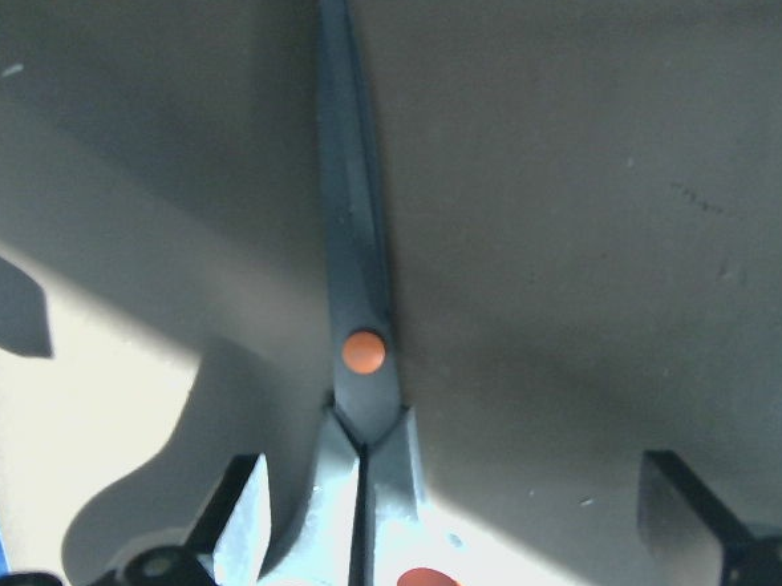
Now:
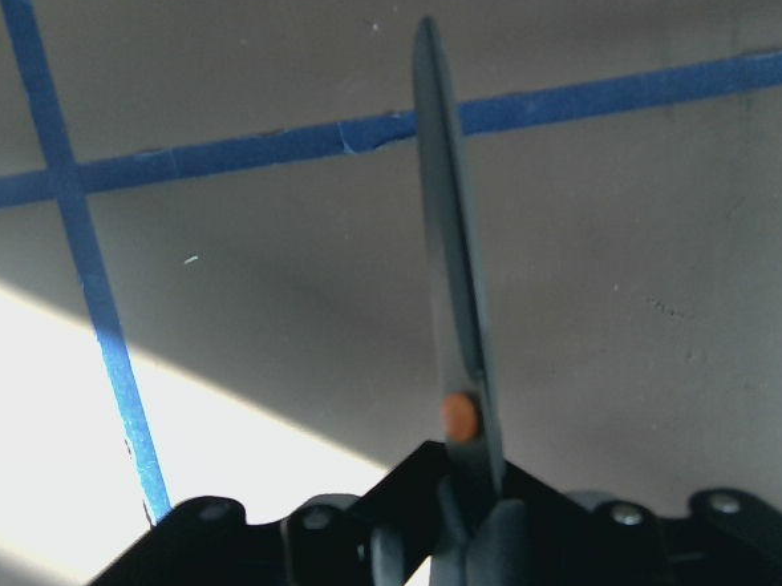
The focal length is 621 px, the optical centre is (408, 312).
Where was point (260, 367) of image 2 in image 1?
[113, 248]
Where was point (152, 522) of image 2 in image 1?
out of view
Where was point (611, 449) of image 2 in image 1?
[604, 401]
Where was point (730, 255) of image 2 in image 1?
out of view
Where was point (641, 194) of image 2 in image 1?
[677, 24]
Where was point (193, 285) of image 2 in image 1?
[17, 115]
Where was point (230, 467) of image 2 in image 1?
[64, 394]
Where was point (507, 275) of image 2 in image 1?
[477, 133]
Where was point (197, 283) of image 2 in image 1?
[23, 113]
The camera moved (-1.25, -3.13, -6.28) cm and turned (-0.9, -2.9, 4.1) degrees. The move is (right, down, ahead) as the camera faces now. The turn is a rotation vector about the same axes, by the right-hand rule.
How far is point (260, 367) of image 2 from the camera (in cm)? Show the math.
Match in image 1: (113, 248)
Lens distortion: small
Corrected for the turn = (113, 248) rotated by (0.9, 2.9, -4.1) degrees = (146, 259)
Disparity in x = 146 - 260 = -114 px
Pixels from centre = 146 - 408 = -262 px
Depth = (focal length · move right - pixels from centre · move ahead) / disparity = (621 · (-1.25) - (-262) · (-6.28)) / (-114) = (-776.25 - 1645.36) / (-114) = -2421.61 / (-114) = 21.2 cm
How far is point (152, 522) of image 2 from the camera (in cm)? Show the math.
Match in image 1: out of view, so can't triangulate
Depth by eye ≈ 23.0 cm
